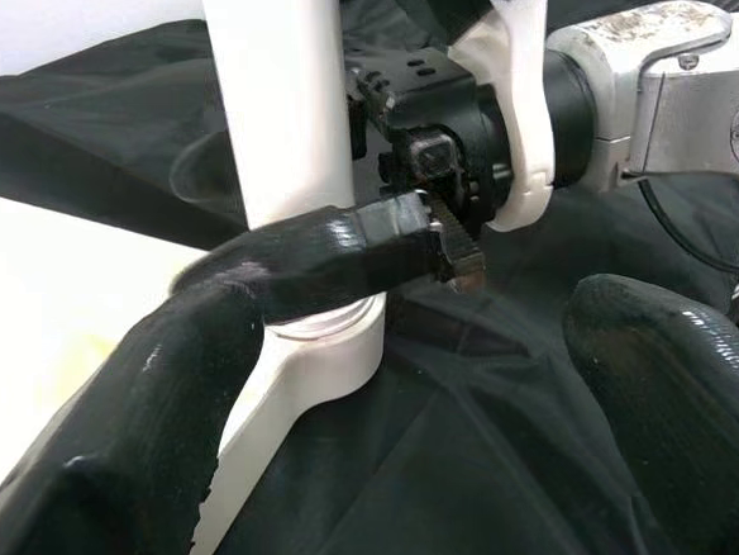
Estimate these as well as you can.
Operator: Can you tell how far the spot at 707,447 is from the camera?
A) 113 mm
B) 34 mm
C) 62 mm
Robot: C
Operator: Can you tell how far the spot at 427,406 is from the camera?
A) 400 mm
B) 752 mm
C) 213 mm
Robot: C
Operator: Can you tell how far the spot at 527,32 is from the camera?
A) 253 mm
B) 130 mm
C) 66 mm
D) 34 mm
Robot: B
